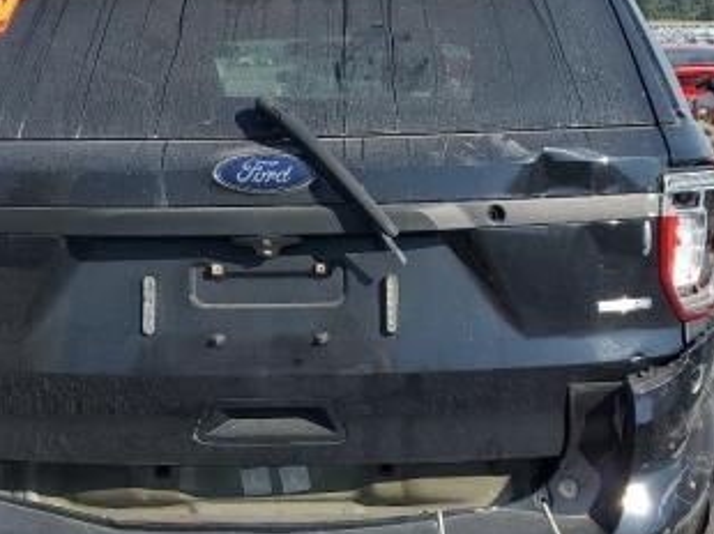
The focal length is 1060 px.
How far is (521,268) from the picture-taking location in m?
2.03

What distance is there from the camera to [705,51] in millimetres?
20285

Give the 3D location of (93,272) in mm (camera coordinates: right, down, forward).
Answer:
(-510, 11, 2013)

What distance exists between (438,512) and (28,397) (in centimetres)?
84

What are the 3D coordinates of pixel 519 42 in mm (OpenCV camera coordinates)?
(336, -468, 2223)

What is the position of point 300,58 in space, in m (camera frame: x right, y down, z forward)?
(-0.12, -0.43, 2.19)

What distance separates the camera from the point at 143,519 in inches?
82.0

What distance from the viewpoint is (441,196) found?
6.57 ft

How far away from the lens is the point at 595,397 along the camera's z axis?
2.10 metres

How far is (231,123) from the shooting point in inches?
82.4

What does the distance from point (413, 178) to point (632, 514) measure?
0.78 metres

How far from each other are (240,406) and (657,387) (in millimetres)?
819

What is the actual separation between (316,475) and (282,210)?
546 millimetres

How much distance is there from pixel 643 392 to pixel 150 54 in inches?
47.7

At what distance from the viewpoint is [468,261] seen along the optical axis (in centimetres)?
203

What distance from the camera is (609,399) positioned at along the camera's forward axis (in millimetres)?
2106

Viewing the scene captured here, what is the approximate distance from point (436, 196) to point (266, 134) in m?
0.36

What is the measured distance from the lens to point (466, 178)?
2.02 m
